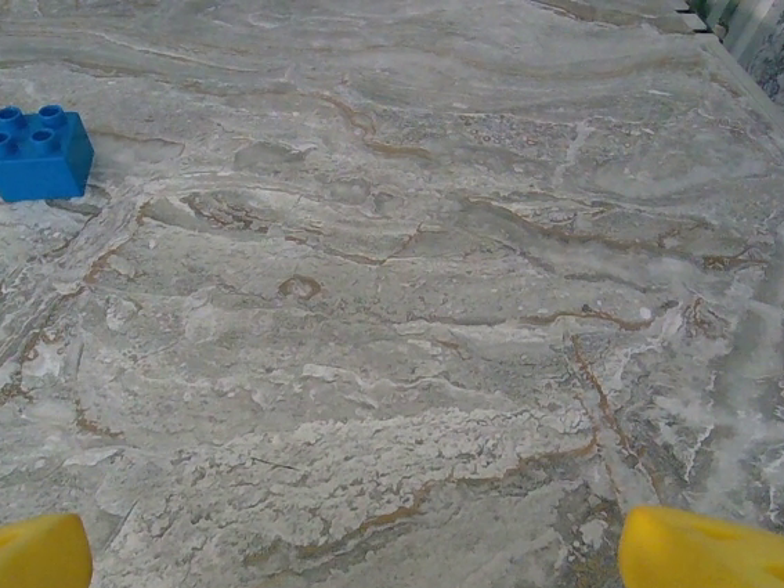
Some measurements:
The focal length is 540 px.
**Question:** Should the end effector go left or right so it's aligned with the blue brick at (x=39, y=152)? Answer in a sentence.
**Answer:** In the photo, the blue brick at (x=39, y=152) is found to the left of the gripper.

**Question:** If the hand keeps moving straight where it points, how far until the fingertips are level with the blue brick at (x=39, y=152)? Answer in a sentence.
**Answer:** The remaining forward travel before the fingers are even with the blue brick at (x=39, y=152) is 5.8 inches.

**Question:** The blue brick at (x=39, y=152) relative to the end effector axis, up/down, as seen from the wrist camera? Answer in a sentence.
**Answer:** The gripper's vertical error to the blue brick at (x=39, y=152), expressed in its own frame, is 1.8 inches up.

